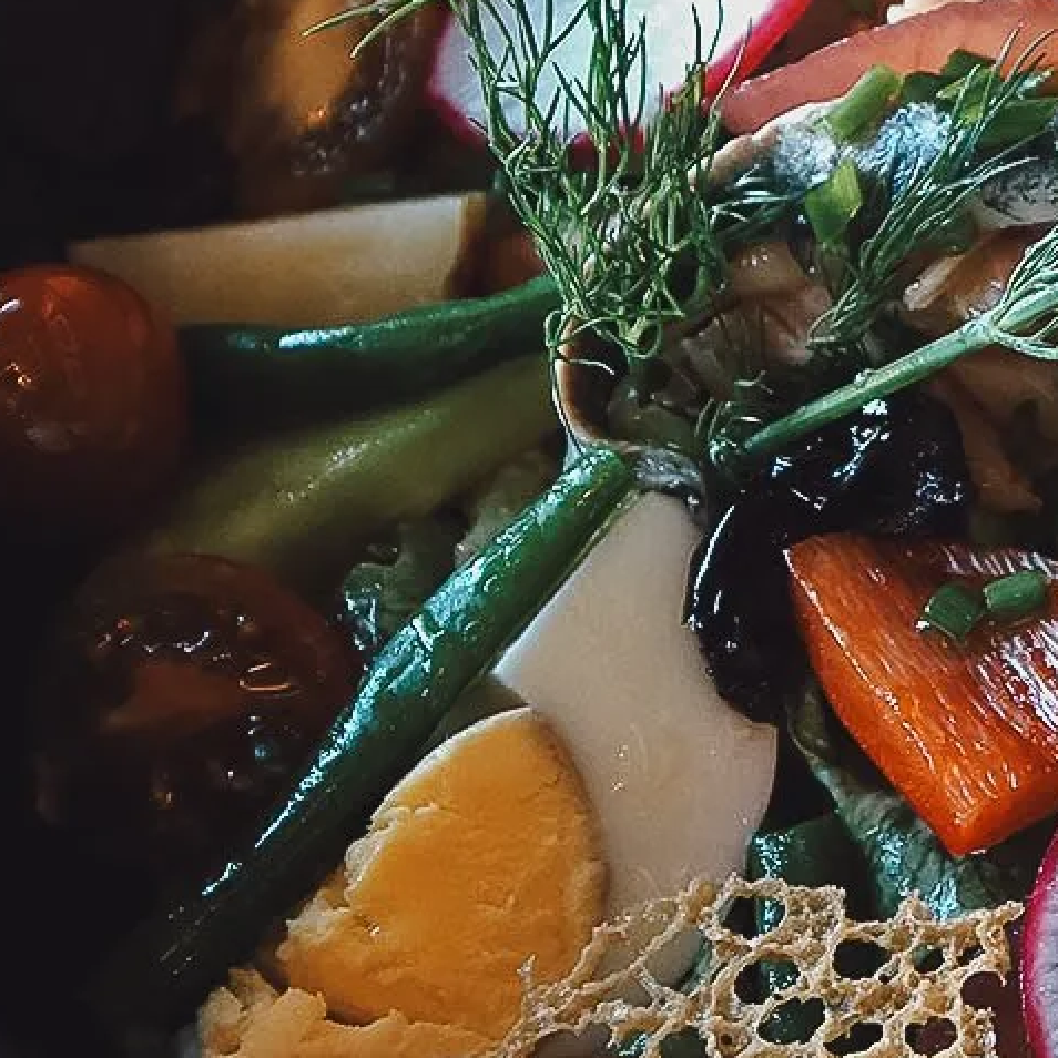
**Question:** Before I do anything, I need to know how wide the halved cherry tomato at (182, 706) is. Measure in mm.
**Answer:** 26

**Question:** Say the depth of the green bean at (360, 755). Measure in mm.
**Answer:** 284

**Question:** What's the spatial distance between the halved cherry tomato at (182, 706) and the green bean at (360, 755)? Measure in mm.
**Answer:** 14

